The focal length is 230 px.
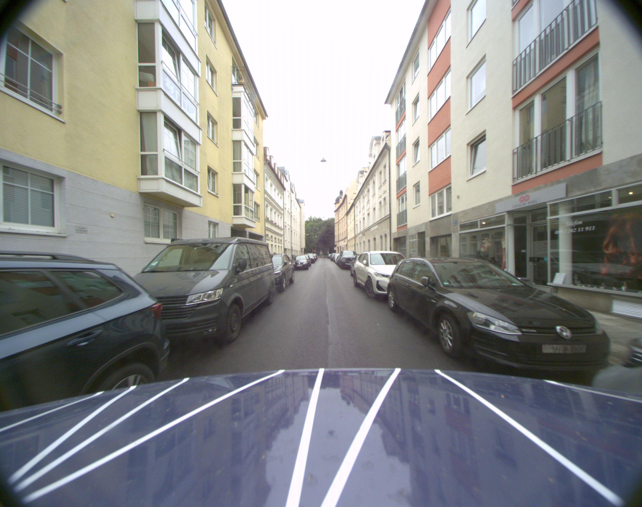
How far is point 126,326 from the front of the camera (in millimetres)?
2012

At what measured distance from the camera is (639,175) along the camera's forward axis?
13.8ft

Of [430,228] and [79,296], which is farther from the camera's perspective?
[430,228]

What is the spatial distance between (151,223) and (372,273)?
25.3 ft

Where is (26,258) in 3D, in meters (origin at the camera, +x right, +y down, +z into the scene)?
(-5.67, 0.05, 4.31)

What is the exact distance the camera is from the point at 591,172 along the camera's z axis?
4.94 meters

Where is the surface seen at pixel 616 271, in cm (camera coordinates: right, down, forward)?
(661, 35, 506)

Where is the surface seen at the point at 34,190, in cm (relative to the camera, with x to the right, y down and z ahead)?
(-586, -134, 459)

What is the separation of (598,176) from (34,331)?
8614mm

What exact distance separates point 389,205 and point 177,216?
654 inches

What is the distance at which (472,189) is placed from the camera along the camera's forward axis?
8.89 m

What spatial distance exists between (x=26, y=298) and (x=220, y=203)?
1188 cm

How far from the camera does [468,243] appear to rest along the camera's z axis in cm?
978

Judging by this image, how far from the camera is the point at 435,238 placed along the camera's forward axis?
40.8 feet

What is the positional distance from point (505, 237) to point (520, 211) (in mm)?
1623

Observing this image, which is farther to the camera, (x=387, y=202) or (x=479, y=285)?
(x=387, y=202)

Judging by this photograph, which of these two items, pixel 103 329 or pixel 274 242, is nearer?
pixel 103 329

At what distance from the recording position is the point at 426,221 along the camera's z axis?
12946 millimetres

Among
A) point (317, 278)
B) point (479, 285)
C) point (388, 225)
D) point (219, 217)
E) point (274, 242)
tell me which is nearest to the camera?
point (479, 285)

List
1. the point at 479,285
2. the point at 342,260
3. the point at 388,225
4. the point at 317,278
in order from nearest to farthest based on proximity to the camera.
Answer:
the point at 479,285
the point at 317,278
the point at 388,225
the point at 342,260

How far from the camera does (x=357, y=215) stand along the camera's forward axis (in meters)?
40.9

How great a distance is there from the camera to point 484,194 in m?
8.24

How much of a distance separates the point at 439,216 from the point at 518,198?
484cm
